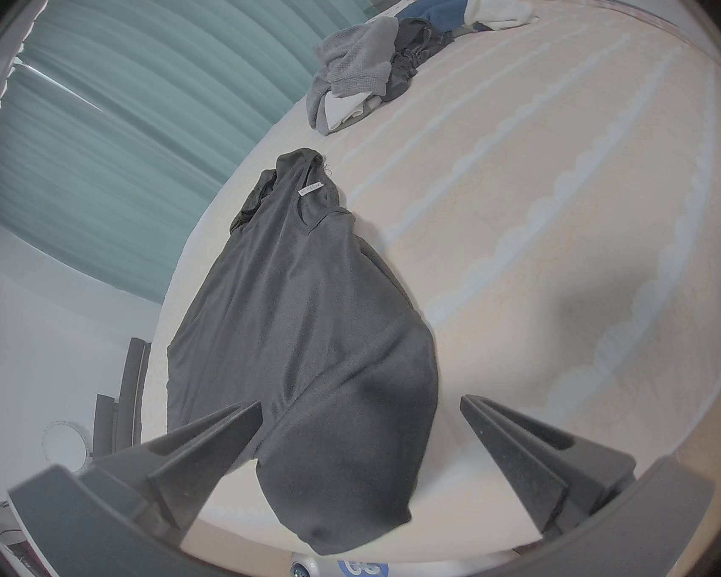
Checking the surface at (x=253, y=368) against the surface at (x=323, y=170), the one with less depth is the surface at (x=253, y=368).
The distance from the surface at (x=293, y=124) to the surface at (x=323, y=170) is 0.51m.
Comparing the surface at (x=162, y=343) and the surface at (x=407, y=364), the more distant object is the surface at (x=162, y=343).
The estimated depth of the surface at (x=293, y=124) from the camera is 0.60m.
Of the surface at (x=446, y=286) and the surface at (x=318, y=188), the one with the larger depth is the surface at (x=318, y=188).
